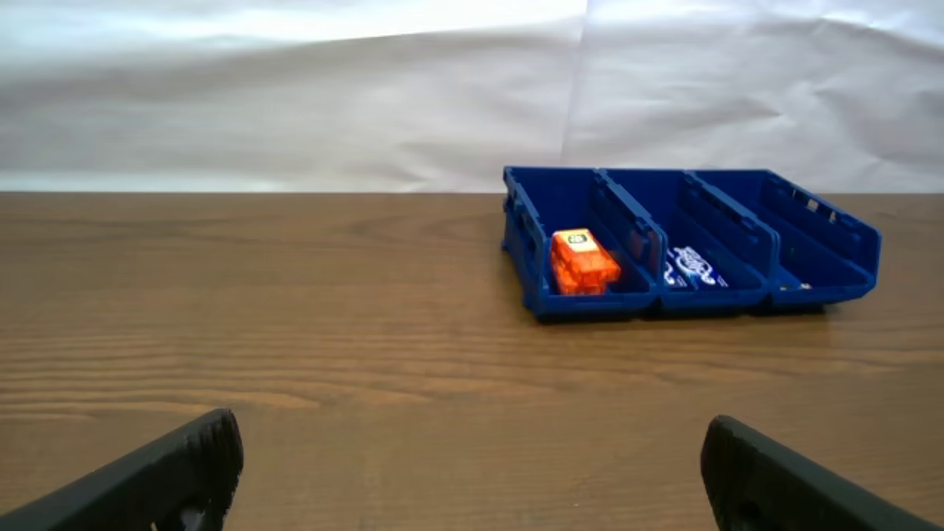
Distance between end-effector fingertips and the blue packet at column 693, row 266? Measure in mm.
379 mm
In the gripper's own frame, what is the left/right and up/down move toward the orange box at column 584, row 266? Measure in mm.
Right by 83 mm, then down by 103 mm
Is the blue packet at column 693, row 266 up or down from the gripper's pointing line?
Down
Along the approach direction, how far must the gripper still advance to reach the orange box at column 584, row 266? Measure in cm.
29.1 cm
